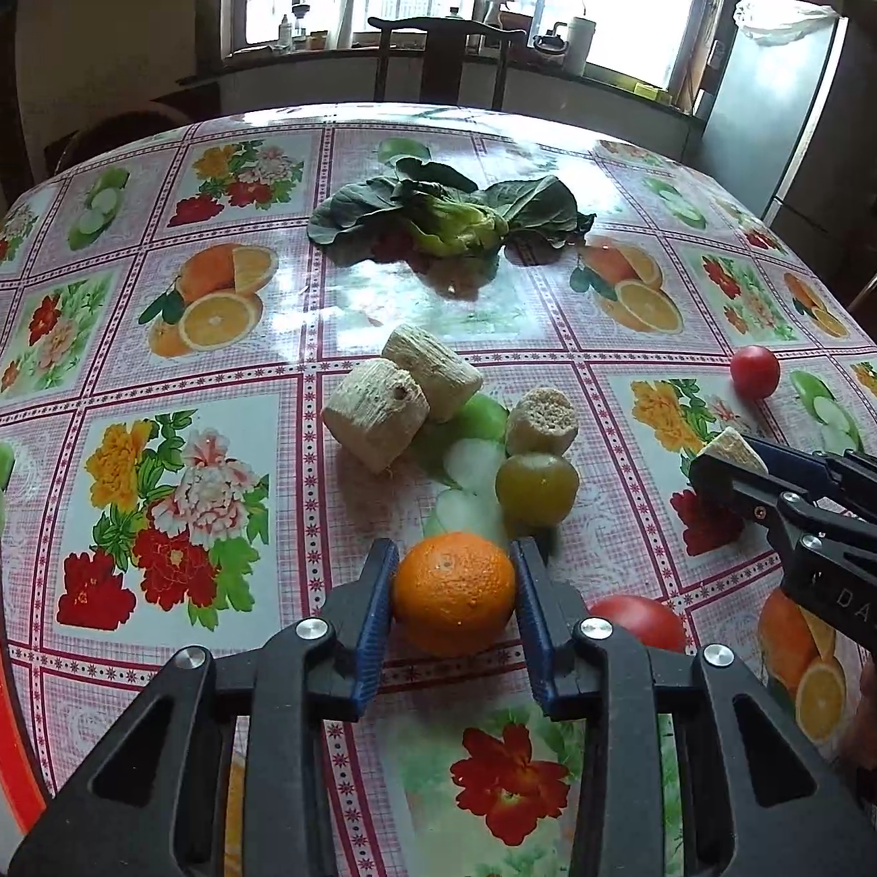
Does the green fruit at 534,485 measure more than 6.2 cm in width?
No.
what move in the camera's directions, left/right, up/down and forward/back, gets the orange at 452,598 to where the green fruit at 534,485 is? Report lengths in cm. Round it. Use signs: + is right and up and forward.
3, 2, 3
